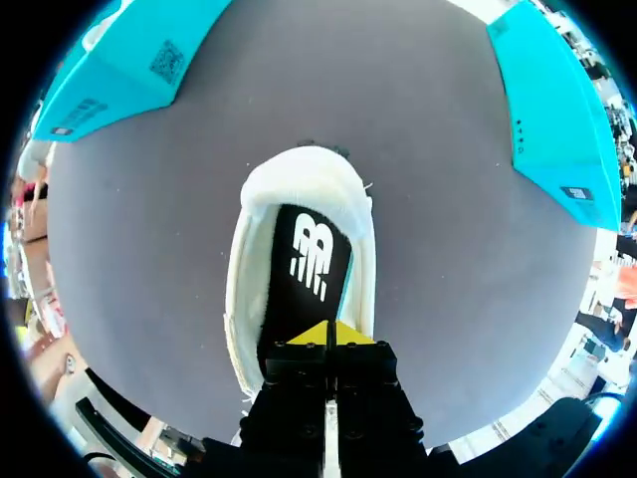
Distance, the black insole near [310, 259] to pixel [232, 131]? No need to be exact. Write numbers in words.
One hundred thirty-six millimetres.
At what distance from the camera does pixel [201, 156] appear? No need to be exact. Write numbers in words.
One hundred fifty-seven millimetres.
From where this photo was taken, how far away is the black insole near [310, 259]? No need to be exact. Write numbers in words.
One hundred forty-seven millimetres.
